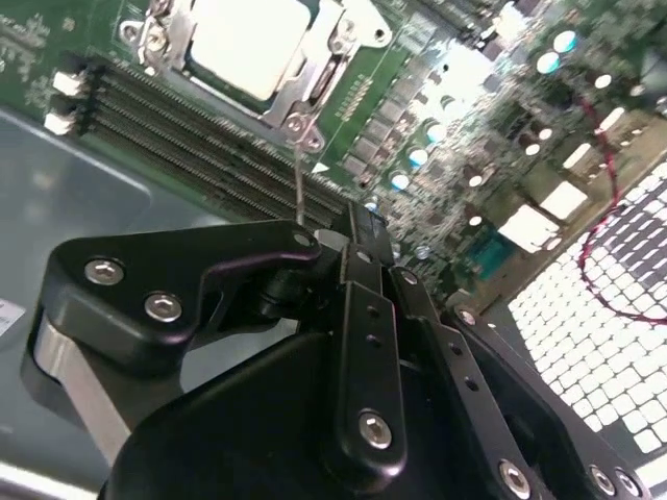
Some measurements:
**Question:** Say the depth of pixel column 324, row 17.
**Answer:** 17.0 cm.

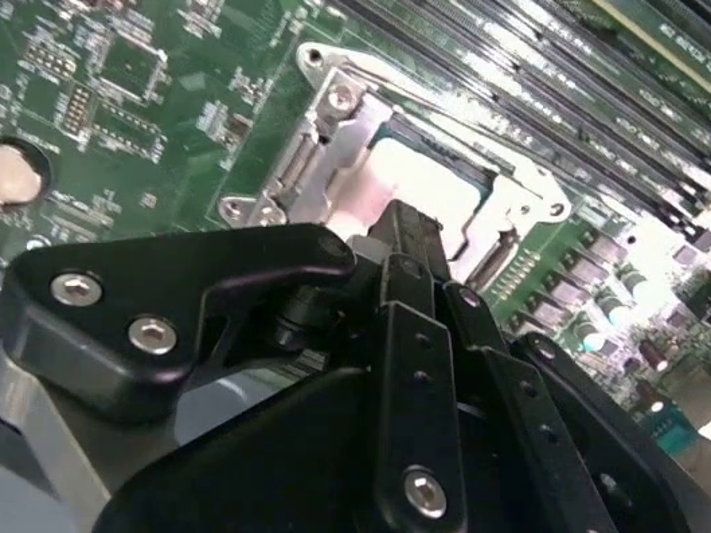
**Question:** Say the depth of pixel column 441, row 250.
**Answer:** 14.3 cm.

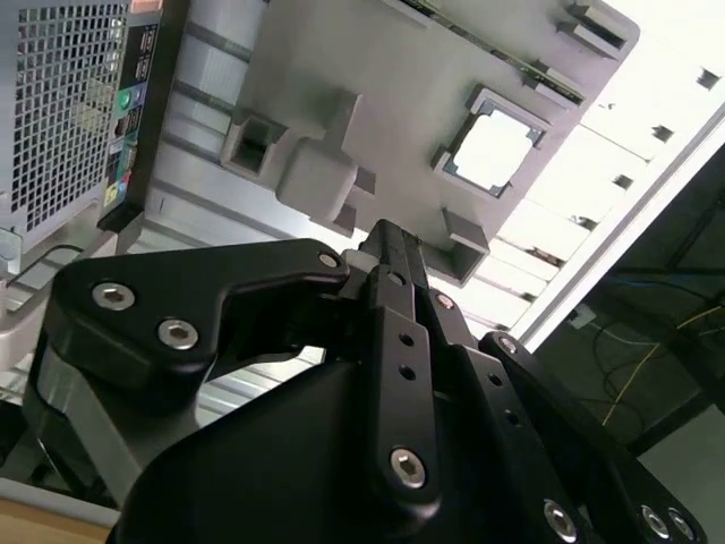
**Question:** Say the depth of pixel column 459, row 434.
**Answer:** 8.3 cm.

